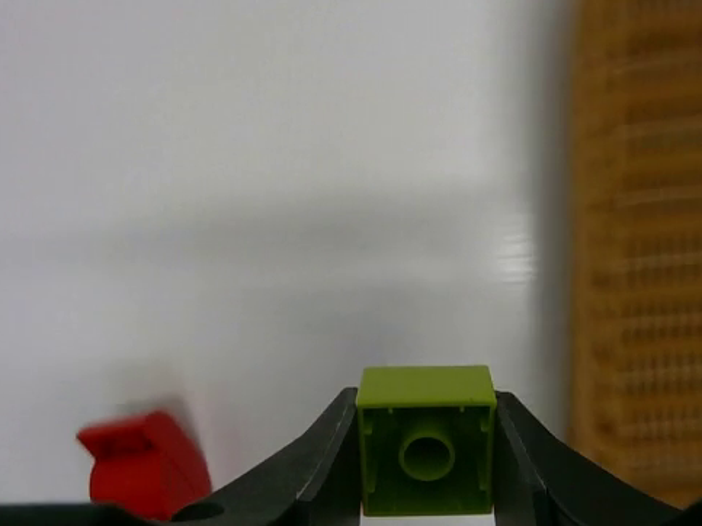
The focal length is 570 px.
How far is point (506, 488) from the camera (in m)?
0.11
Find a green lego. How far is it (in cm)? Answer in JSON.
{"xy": [425, 416], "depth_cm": 12.9}
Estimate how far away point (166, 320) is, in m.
0.27
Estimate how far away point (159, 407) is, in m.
0.28
